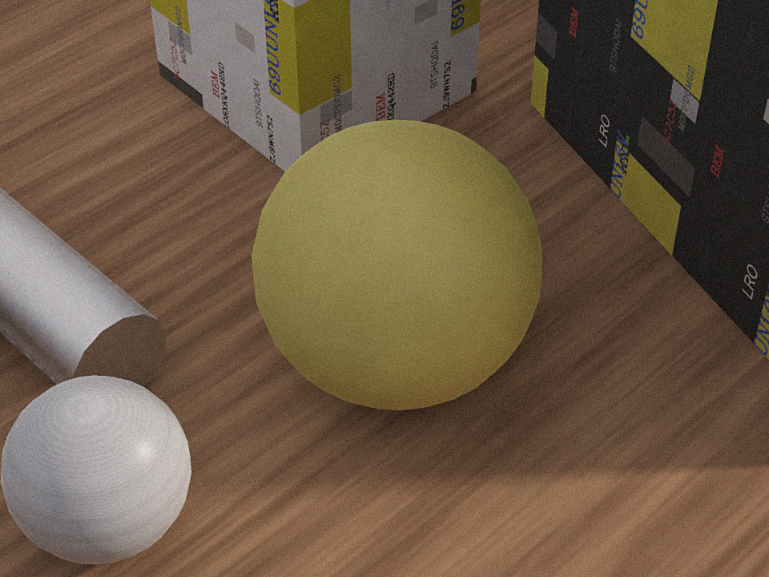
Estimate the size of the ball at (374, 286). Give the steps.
Real size ≈ 6.4 cm
Endpoints: (294, 367), (499, 162)
Size in the image = sqrt((499 - 294)^2 + (367 - 162)^2) = 290 px
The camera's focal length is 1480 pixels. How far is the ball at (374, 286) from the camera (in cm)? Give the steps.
Distance = focal length * real size / size in the image = 1480 * 6.4 / 290 = 32.7 cm
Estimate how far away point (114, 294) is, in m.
0.35
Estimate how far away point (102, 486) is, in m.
0.30
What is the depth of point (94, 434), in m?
0.30
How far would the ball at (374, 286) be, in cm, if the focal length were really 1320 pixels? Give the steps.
Distance = focal length * real size / size in the image = 1320 * 6.4 / 290 = 29.1 cm
